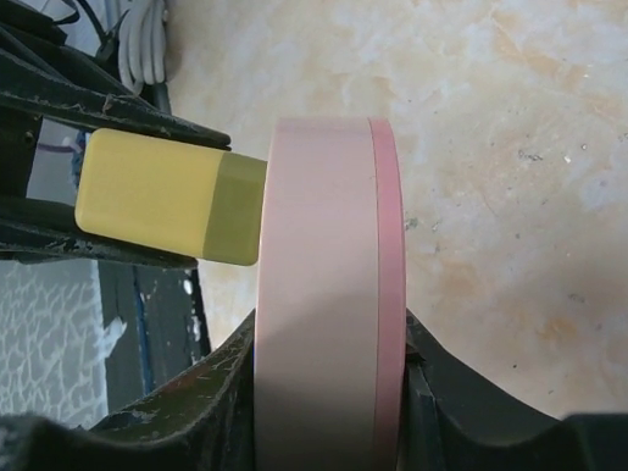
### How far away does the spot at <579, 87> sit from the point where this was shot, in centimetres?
20.6 cm

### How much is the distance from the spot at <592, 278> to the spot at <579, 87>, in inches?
3.1 in

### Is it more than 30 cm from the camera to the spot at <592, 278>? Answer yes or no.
No

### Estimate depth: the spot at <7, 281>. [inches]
24.1 in

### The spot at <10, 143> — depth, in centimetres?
17.8 cm

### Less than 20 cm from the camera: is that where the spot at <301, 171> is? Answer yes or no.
Yes

